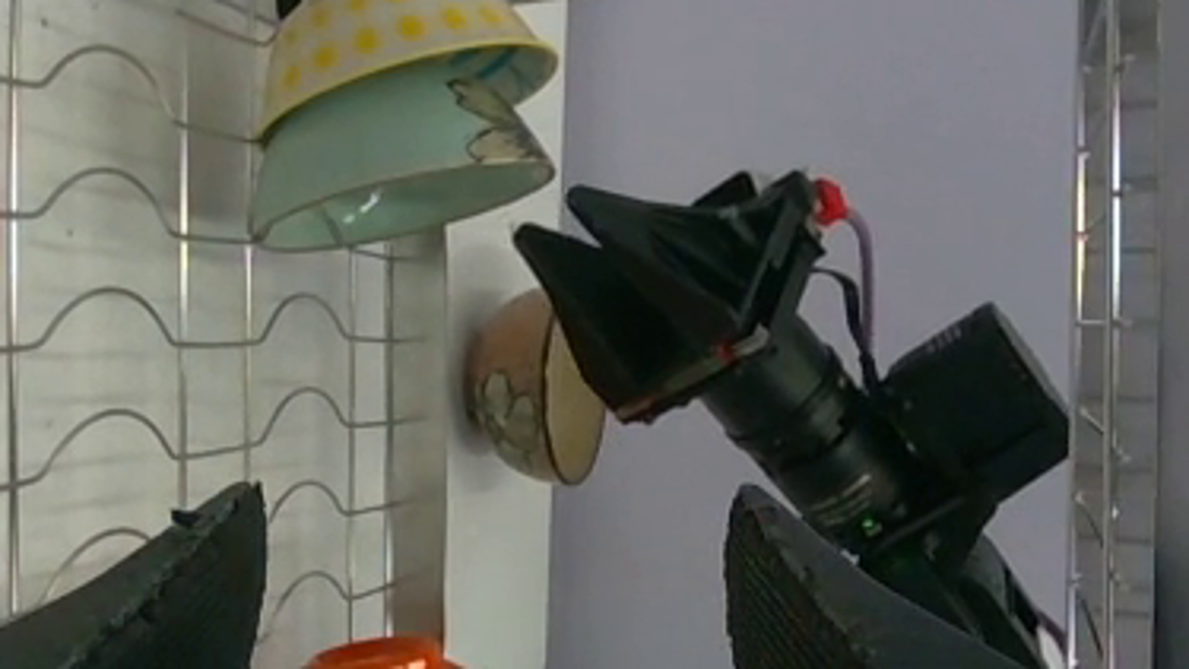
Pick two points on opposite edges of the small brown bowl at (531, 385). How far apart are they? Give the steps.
Real size ≈ 12.0 cm
Opposite edges: (486, 319), (575, 483)
Apparent size = √((575 − 486)² + (483 − 319)²) = 187 px
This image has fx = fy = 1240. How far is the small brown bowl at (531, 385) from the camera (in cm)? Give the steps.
Depth = focal length × real size ÷ apparent size = 1240 × 12.0 ÷ 187 = 79.6 cm
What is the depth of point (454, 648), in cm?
76.6
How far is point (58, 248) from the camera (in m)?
0.428
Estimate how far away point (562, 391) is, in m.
0.757
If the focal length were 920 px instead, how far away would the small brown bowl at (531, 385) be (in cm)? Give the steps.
Depth = focal length × real size ÷ apparent size = 920 × 12.0 ÷ 187 = 59.0 cm
